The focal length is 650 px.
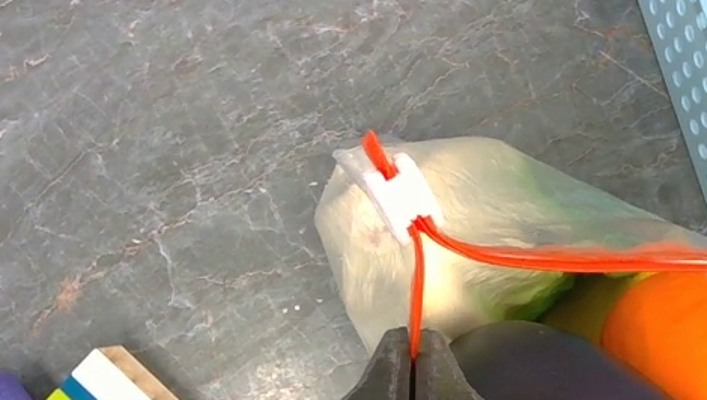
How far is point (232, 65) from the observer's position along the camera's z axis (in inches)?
16.07

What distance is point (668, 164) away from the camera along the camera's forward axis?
37.8 cm

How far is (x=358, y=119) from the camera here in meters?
0.397

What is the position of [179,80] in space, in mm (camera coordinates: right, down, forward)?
(-102, -70, 409)

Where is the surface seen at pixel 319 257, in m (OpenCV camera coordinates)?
(-0.019, 0.035, 0.385)

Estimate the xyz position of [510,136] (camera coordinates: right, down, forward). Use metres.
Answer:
(0.095, -0.038, 0.388)

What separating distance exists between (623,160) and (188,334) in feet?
0.910

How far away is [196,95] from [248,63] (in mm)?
36

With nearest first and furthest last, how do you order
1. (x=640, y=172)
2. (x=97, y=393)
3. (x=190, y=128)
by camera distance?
(x=97, y=393)
(x=640, y=172)
(x=190, y=128)

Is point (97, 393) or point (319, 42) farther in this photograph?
point (319, 42)

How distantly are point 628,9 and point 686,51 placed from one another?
6.5cm

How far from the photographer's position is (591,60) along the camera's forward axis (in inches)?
15.42

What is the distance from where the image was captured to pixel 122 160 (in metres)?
0.404

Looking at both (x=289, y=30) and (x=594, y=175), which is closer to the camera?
(x=594, y=175)

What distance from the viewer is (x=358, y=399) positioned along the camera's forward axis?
101 millimetres

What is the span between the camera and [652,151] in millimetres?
380

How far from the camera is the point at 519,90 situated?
0.392 meters

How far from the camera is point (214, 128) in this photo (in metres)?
0.403

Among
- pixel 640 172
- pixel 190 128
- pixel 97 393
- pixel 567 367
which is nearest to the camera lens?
pixel 567 367

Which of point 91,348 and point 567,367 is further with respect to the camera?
point 91,348

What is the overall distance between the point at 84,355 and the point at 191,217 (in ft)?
0.330

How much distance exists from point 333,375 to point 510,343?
0.189 metres

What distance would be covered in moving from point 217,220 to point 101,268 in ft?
0.239
